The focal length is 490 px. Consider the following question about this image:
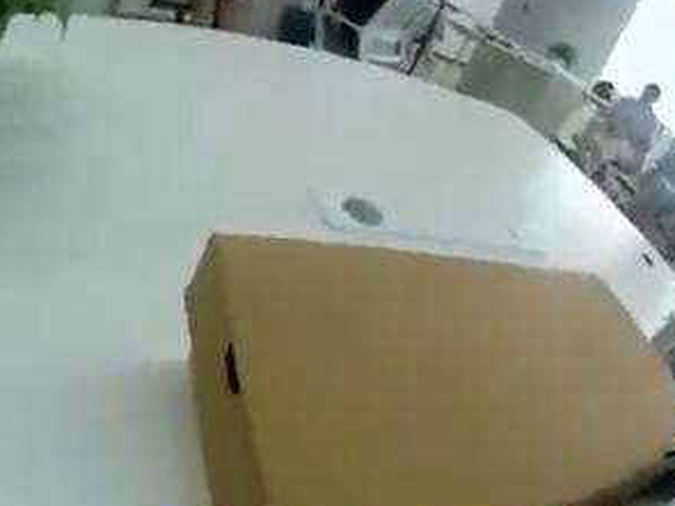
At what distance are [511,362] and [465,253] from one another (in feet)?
0.899

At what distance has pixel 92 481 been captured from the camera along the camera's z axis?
0.188m

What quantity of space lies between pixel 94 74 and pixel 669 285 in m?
0.942

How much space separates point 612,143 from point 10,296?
14.335 ft

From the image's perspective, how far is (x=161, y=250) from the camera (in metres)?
0.331

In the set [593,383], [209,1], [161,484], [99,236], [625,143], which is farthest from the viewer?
[625,143]

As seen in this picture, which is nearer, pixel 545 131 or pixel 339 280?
pixel 339 280

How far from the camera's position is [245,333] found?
6.95 inches

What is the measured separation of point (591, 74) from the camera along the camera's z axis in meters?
4.818

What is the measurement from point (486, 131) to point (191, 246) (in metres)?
0.725

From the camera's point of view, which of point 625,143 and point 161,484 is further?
point 625,143

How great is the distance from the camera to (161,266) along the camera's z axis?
12.49 inches

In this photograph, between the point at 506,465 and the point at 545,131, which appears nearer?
the point at 506,465

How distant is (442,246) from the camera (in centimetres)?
47.4

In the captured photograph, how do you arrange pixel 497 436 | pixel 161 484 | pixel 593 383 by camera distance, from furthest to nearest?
pixel 593 383 > pixel 161 484 > pixel 497 436

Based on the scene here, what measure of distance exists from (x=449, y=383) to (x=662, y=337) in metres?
0.364

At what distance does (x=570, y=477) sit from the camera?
0.173 meters

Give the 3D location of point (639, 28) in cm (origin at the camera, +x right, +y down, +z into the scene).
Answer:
(340.1, -267.6, 428.7)

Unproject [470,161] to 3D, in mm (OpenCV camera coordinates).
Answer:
(202, -143, 714)

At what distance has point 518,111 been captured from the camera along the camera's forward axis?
4.021 meters

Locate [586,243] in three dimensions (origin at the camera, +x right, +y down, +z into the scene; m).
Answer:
(0.371, -0.023, 0.653)

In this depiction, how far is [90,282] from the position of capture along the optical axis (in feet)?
0.929

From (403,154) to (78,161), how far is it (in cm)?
40.3
